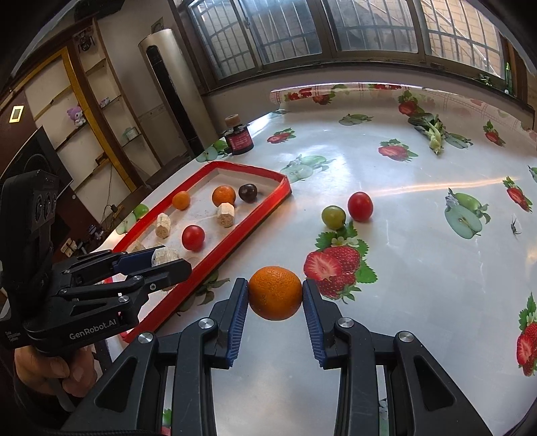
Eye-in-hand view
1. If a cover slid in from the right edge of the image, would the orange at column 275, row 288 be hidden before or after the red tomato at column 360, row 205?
After
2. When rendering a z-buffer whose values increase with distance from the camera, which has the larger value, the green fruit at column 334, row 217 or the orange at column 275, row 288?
The green fruit
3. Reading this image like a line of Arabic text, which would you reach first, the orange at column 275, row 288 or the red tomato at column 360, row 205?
The red tomato
